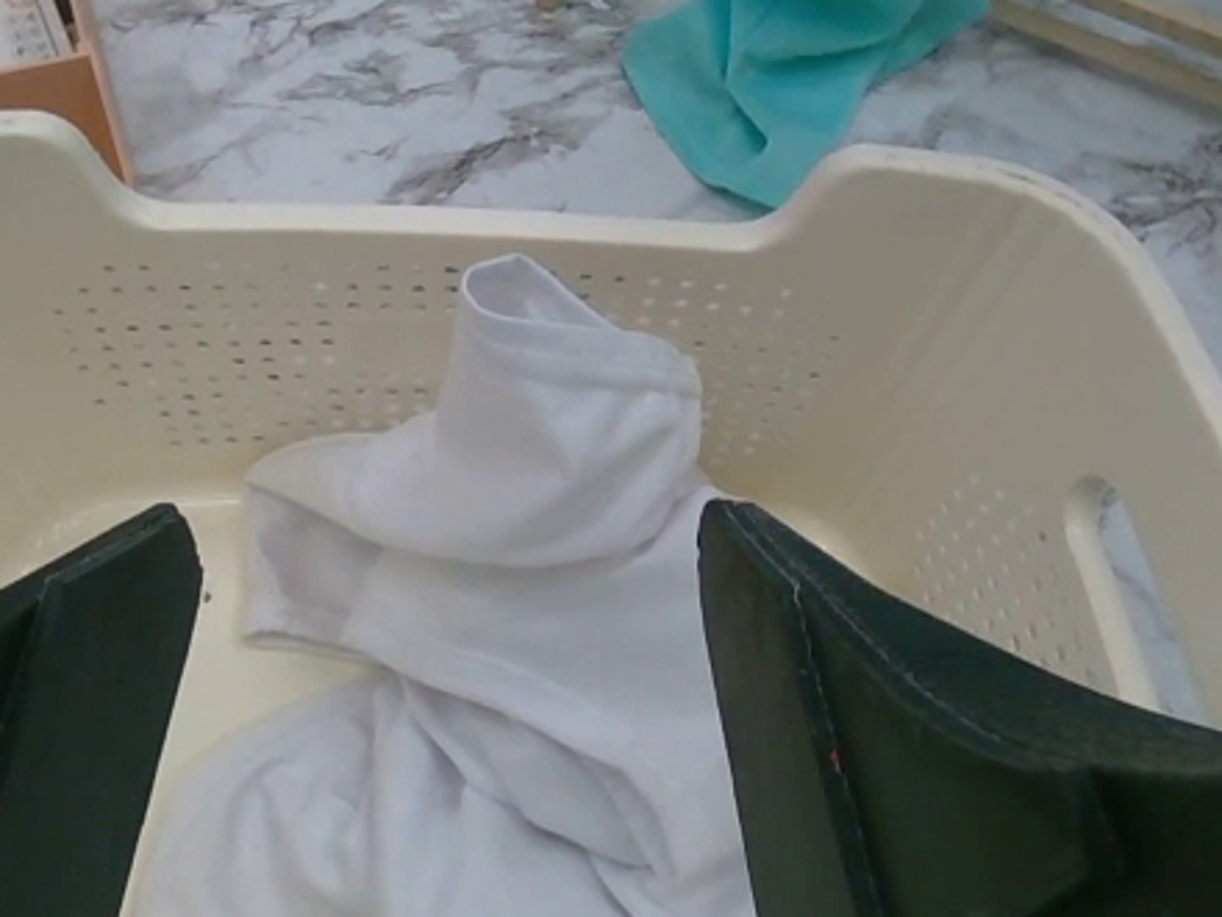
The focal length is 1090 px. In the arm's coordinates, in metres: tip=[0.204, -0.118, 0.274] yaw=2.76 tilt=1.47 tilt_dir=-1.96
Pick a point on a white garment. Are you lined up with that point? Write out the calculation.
White garment: at (473, 846)
Where the gripper would land, going straight down: (444, 842)
Error right in the picture ≈ 0.008 m
Error up in the picture ≈ -0.002 m
Picture right, in the arm's axes = (cos(yaw), sin(yaw)) = (cos(2.76), sin(2.76)) = (-0.928, 0.372)
Picture up, in the arm's axes = (-sin(yaw), cos(yaw)) = (-0.372, -0.928)
Move = error right · picture right + error up · picture up = 0.008 · (-0.928, 0.372) + (-0.002) · (-0.372, -0.928) = (-0.007, 0.005) m
Goal = tip + move = (0.204, -0.118) + (-0.007, 0.005) = (0.197, -0.113) m
Length of the move = √((-0.007)² + 0.005²) = 0.009 m
Lined up (within 0.02 m)? 0.009 < 0.02, so yes
